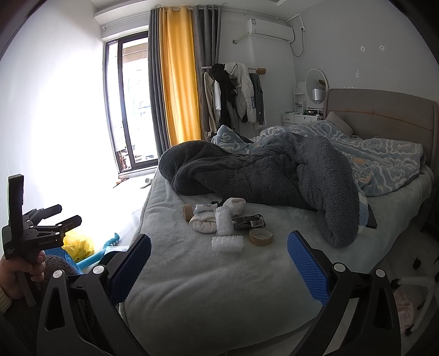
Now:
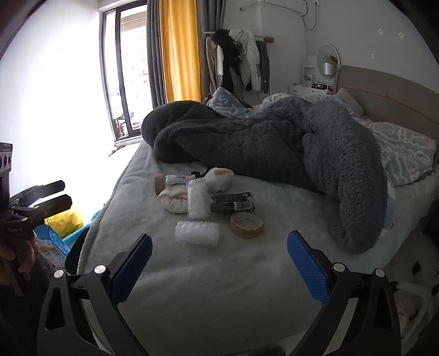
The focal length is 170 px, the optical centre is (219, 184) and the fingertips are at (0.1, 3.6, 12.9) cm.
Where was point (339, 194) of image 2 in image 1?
[324, 207]
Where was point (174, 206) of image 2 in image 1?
[204, 228]
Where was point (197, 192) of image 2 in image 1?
[224, 216]
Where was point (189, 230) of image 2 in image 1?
[222, 241]
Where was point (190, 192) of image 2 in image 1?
[218, 216]
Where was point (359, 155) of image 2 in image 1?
[334, 179]
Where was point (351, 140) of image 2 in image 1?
[329, 169]
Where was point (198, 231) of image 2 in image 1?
[229, 242]
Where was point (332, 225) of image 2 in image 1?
[324, 231]
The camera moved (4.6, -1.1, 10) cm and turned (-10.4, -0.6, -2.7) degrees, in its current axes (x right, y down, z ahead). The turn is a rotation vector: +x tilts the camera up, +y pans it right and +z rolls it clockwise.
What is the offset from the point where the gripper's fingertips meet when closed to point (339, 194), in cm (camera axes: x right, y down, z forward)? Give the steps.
Match in image 1: (324, 207)
Lens distortion: large, but it mostly cancels out here
Corrected for the turn = (324, 207) rotated by (10.4, 0.6, 2.7) degrees = (325, 181)
Shift in x = 325 - 339 = -14 px
Pixels from centre = 325 - 219 = 106 px
Depth = (focal length · move right - pixels from centre · move ahead) / shift = (170 · 4.6 - 106 · 10) / (-14) = (782 - 1060) / (-14) = -278 / (-14) = 19.9 cm
Right of the camera ≈ 17.2 cm
Down from the camera ≈ 1.4 cm
From the fingertips = (right, down, depth) - fingertips = (17.2, 1.4, 19.9) - (0.1, 3.6, 12.9) = (17.1, -2.2, 7.0) cm
Between the fingers? no
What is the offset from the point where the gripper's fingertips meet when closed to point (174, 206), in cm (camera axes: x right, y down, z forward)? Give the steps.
Match in image 1: (204, 228)
Lens distortion: small
Corrected for the turn = (204, 228) rotated by (10.4, 0.6, 2.7) degrees = (205, 196)
Shift in x = 205 - 174 = 31 px
Pixels from centre = 205 - 219 = -14 px
Depth = (focal length · move right - pixels from centre · move ahead) / shift = (170 · 4.6 - (-14) · 10) / 31 = (782 - (-140)) / 31 = 922 / 31 = 29.7 cm
Right of the camera ≈ -8.2 cm
Down from the camera ≈ 4.0 cm
From the fingertips = (right, down, depth) - fingertips = (-8.2, 4.0, 29.7) - (0.1, 3.6, 12.9) = (-8.3, 0.4, 16.8) cm
Between the fingers? no
